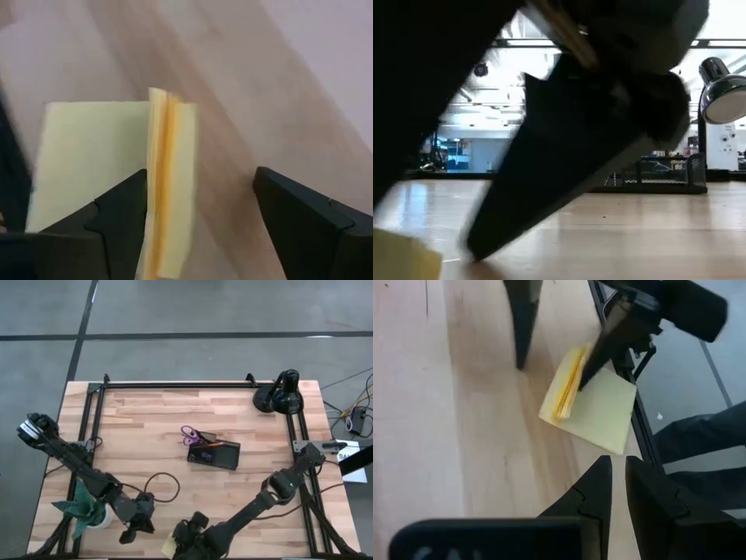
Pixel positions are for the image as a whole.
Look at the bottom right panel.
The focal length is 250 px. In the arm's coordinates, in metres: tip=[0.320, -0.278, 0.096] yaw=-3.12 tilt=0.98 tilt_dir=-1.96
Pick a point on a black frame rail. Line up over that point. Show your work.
Black frame rail: at (645, 427)
Where the gripper would land: (549, 502)
Error right in the picture ~ 0.087 m
Error up in the picture ~ 0.077 m
Picture right, in the arm's axes = (cos(yaw), sin(yaw)) = (cos(-3.12), sin(-3.12)) = (-1.000, -0.022)
Picture up, in the arm's axes = (-sin(yaw), cos(yaw)) = (0.022, -1.000)
Move = error right * picture right + error up * picture up = 0.087 * (-1.000, -0.022) + 0.077 * (0.022, -1.000) = (-0.085, -0.079) m
Target = tip + move = (0.320, -0.278) + (-0.085, -0.079) = (0.235, -0.357) m
Length of the move = sqrt((-0.085)**2 + (-0.079)**2) = 0.116 m
Lined up already (within 0.02 m)? 0.116 >= 0.02, so no
